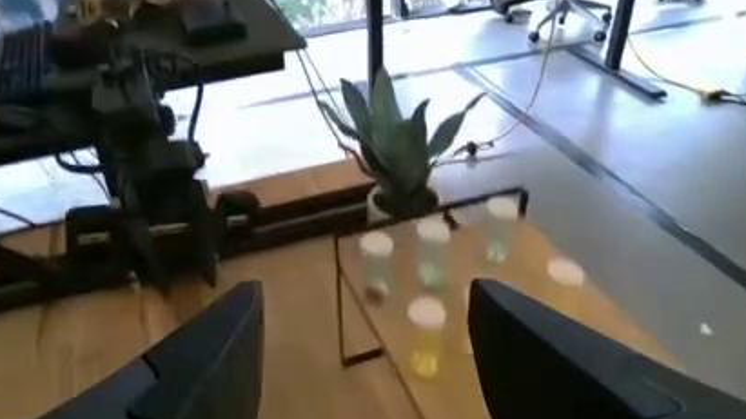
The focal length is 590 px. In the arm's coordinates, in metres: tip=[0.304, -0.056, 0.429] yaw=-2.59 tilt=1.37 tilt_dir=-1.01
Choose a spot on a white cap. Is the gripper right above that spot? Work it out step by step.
White cap: at (427, 311)
Going straight down, the gripper lands: below the image
Error right in the image ≈ 0.052 m
Error up in the image ≈ 0.230 m
Image right, in the arm's axes = (cos(yaw), sin(yaw)) = (cos(-2.59), sin(-2.59)) = (-0.852, -0.524)
Image up, in the arm's axes = (-sin(yaw), cos(yaw)) = (0.524, -0.852)
Move = error right × image right + error up × image up = 0.052 × (-0.852, -0.524) + 0.230 × (0.524, -0.852) = (0.076, -0.223) m
New position = tip + move = (0.304, -0.056) + (0.076, -0.223) = (0.380, -0.279) m
Length of the move = √(0.076² + (-0.223)²) = 0.236 m
Lined up (within 0.02 m)? 0.236 ≥ 0.02, so no
